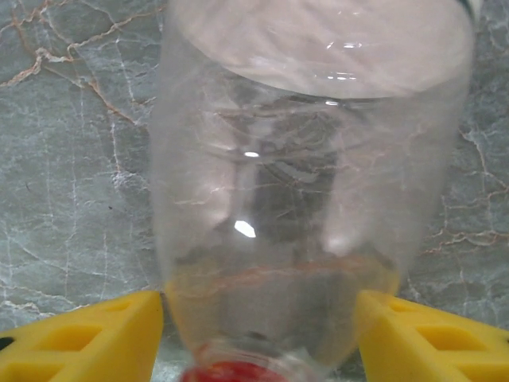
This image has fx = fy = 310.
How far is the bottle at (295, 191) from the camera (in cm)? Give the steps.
True size ≈ 9.5 cm
Edge pixels: (152, 191), (440, 191)
Size in pixels = 440 - 152 = 288 px
Distance = focal length × true size / size in pixels = 310 × 9.5 / 288 = 10.2 cm
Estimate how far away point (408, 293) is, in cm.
9.9
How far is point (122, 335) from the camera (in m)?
0.069
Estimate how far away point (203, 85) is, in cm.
10.6
